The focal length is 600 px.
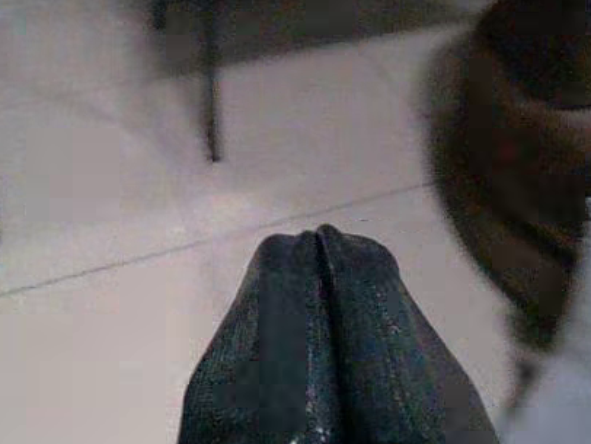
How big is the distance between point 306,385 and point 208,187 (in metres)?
1.07

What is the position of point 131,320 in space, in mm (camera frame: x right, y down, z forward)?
(-253, 153, 916)

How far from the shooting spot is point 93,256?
99.9 cm

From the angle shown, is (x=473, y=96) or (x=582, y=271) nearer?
(x=582, y=271)

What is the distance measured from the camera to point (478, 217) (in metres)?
0.96

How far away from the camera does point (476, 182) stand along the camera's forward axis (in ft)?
3.12

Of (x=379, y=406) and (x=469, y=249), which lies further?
(x=469, y=249)

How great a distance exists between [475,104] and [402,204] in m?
0.24

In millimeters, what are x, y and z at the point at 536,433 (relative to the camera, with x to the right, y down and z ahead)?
(281, 247, 724)

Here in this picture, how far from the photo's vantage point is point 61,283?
0.96 meters

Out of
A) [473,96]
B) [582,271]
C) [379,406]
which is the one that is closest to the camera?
[379,406]

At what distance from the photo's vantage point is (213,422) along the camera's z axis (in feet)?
0.20

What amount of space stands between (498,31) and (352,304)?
2.946ft

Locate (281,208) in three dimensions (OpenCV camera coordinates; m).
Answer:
(-0.026, -0.024, 1.081)

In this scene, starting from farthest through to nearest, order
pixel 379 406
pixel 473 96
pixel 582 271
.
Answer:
pixel 473 96 → pixel 582 271 → pixel 379 406

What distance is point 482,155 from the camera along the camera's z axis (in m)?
0.91

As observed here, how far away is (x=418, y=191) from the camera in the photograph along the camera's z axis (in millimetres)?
1117

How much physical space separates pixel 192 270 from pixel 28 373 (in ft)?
0.95

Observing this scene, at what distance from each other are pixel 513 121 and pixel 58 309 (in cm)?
73.2

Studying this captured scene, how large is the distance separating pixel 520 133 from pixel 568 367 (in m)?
0.31

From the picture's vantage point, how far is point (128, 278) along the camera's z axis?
96.9 centimetres

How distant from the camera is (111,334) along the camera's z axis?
0.90 meters
